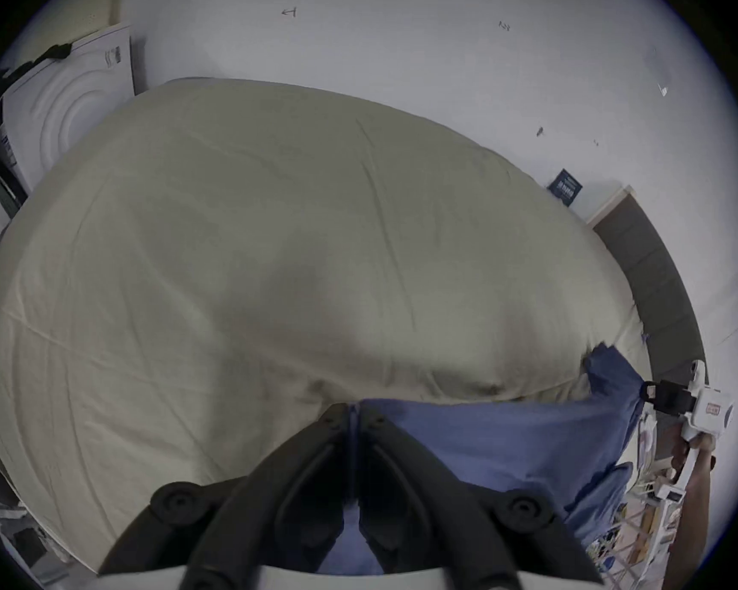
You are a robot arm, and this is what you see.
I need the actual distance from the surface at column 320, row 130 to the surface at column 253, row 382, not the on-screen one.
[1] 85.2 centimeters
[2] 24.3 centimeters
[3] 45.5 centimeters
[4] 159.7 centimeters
[3] 45.5 centimeters
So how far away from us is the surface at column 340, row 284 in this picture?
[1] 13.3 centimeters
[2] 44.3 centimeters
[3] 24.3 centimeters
[3] 24.3 centimeters
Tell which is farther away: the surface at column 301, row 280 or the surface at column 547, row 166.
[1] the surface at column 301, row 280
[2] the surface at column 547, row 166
[2] the surface at column 547, row 166
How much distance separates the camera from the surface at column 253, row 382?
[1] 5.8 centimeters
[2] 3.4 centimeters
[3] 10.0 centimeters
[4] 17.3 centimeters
[4] 17.3 centimeters
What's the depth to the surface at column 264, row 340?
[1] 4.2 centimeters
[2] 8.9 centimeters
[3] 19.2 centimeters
[3] 19.2 centimeters
